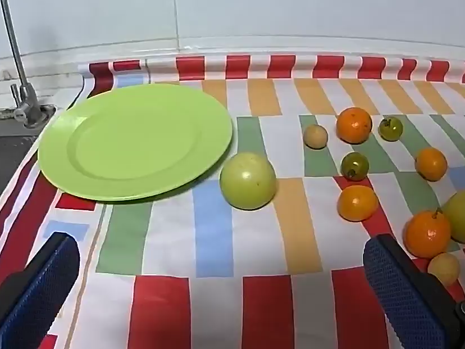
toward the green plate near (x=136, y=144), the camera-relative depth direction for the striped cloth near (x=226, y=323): farther
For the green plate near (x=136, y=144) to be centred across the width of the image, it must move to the right.
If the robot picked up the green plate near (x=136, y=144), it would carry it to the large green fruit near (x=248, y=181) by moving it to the right in the frame.
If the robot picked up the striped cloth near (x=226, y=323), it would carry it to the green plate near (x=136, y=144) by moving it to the left in the frame.
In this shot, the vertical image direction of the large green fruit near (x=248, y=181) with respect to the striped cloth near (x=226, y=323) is up.
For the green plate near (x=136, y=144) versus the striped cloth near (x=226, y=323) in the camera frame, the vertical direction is up.
